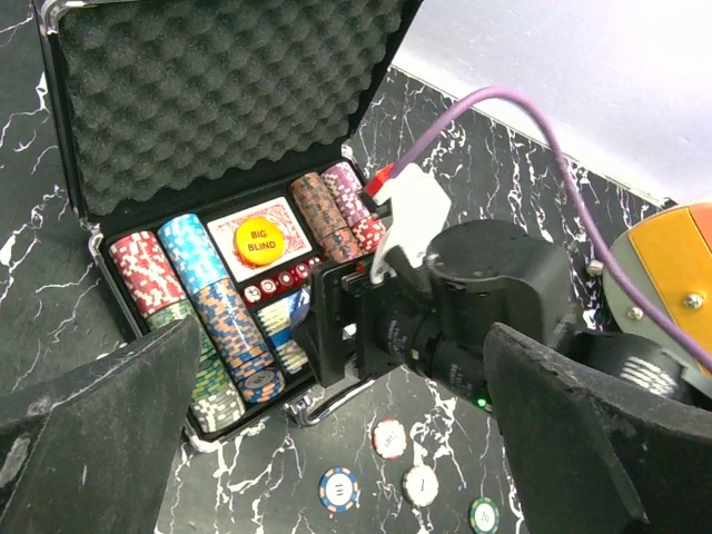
Which would the camera see as farther away: the point at <614, 476> or the point at <250, 82>? Answer in a sentence. -> Of the point at <614, 476> and the point at <250, 82>, the more remote from the camera is the point at <250, 82>.
The point at <91, 80> is further than the point at <506, 389> by how much? Answer in a sentence. -> The extra depth of the point at <91, 80> over the point at <506, 389> is 16.1 cm.
What distance separates the point at <527, 401> from the camera? Answer in a sentence. -> The point at <527, 401> has a depth from the camera of 11.4 cm.
Need depth of the point at <650, 465> from the camera. Answer in a sentence. -> Seen from the camera, the point at <650, 465> lies at a depth of 6.9 cm.
Along the viewing direction, how far away is the point at <211, 189>? Answer in a sentence. -> The z-distance from the camera to the point at <211, 189> is 45.6 cm.
For the log: distance between the point at <506, 389> and the point at <527, 401>? Answer in a sentence. -> The point at <506, 389> and the point at <527, 401> are 1.5 cm apart.
I'm wondering how far the point at <91, 80> is from the point at <250, 82>. Answer in a sentence. -> The point at <250, 82> and the point at <91, 80> are 12.5 cm apart.
